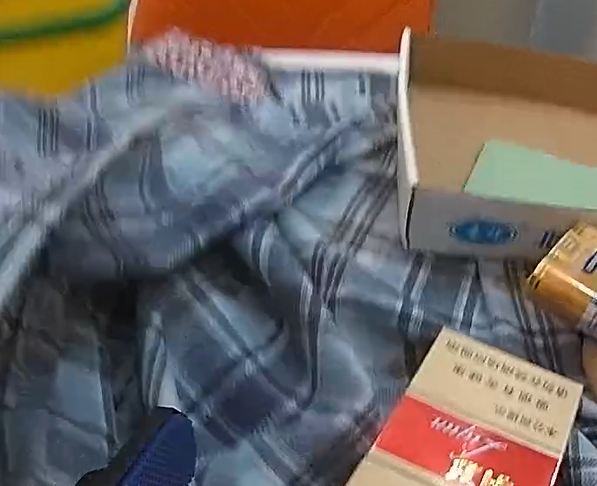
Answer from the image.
Input: Quick one: depth of the spot at [592, 308]? No need to be exact.
Output: 17 cm
Input: Using depth, how far is the spot at [117, 411] from the red-and-gold cigarette pack at [462, 479]? No need to be exact.
Output: 12 cm
Input: What's the camera depth reading for the red-and-gold cigarette pack at [462, 479]? No need to be exact.
Output: 14 cm
Input: What's the straight distance from the spot at [496, 405] over to the spot at [540, 80]? No need to be exact.
Output: 29 cm
Input: Between the spot at [447, 418] and the spot at [384, 15], how far is it? No need to be exact.
Output: 52 cm
Input: Is it more than 56 cm from the camera to the spot at [86, 147]? True or false?
Output: false
